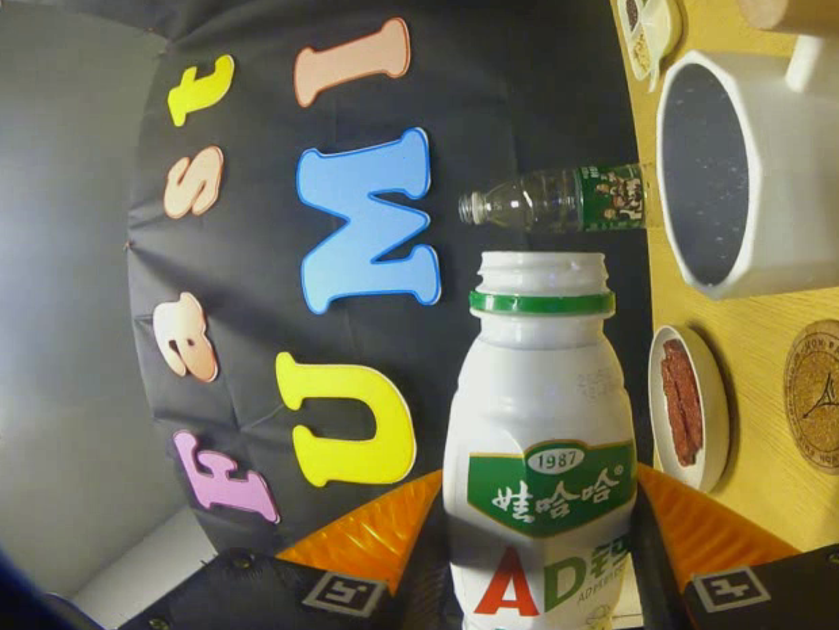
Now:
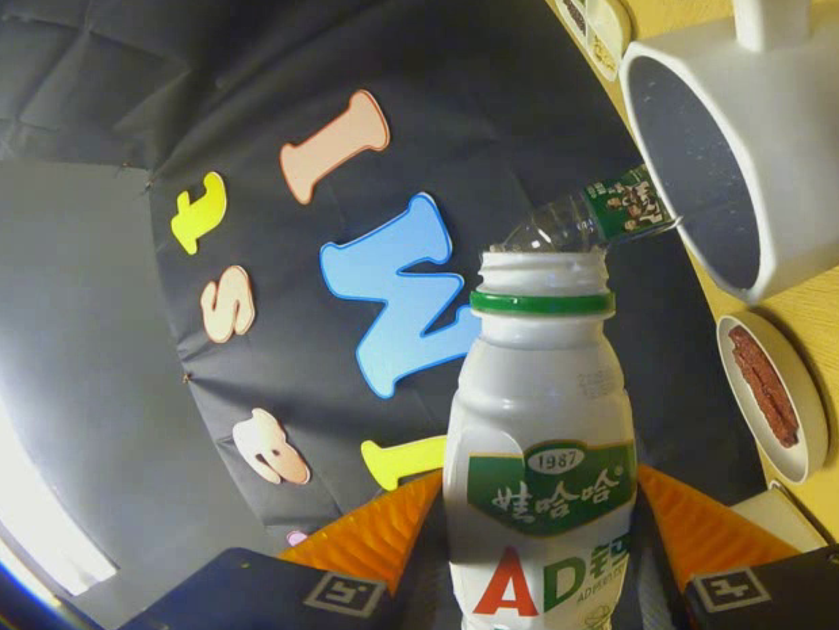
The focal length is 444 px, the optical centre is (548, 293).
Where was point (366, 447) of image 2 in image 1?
[281, 358]
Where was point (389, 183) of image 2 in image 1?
[390, 110]
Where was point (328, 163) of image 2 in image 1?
[340, 75]
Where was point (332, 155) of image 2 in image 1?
[346, 69]
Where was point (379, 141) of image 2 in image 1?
[396, 69]
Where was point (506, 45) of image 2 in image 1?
[556, 13]
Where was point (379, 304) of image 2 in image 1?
[341, 220]
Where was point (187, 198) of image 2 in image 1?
[193, 73]
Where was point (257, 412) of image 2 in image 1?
[185, 296]
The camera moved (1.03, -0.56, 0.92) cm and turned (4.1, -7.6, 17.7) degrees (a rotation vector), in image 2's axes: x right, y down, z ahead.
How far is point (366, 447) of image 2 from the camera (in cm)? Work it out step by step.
Match in image 1: (281, 358)
Lens distortion: too large to triangulate
Depth ≈ 78.2 cm
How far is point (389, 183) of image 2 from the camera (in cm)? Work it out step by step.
Match in image 1: (390, 110)
Lens distortion: too large to triangulate
Depth ≈ 74.5 cm
